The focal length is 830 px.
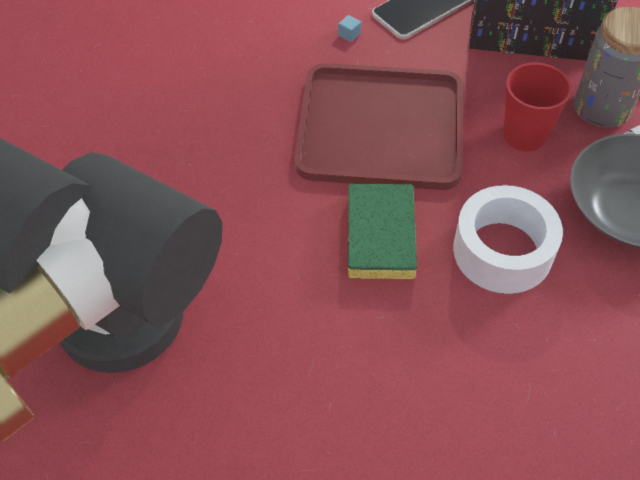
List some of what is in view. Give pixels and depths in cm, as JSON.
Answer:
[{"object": "sponge", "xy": [381, 231], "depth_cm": 90.7}, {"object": "cup", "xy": [537, 92], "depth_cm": 98.9}]

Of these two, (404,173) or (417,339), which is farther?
(404,173)

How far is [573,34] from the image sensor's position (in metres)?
1.05

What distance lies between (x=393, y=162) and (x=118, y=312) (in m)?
0.39

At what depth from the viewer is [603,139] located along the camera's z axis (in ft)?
3.13

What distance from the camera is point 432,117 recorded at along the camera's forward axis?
102.8cm

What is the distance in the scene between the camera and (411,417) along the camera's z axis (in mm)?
811

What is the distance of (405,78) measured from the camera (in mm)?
1066

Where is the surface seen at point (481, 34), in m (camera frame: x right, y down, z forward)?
(0.209, -0.266, 1.076)

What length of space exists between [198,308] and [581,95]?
52.3cm

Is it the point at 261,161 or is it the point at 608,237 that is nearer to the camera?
the point at 608,237

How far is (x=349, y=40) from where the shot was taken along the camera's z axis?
1108mm

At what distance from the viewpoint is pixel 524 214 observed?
2.996 ft

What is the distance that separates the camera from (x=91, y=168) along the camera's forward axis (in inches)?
25.32

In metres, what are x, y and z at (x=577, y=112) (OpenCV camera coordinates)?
(0.317, -0.157, 1.023)

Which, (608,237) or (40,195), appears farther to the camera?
(608,237)

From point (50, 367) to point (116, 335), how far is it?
0.405 feet

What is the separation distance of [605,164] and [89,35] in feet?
2.26
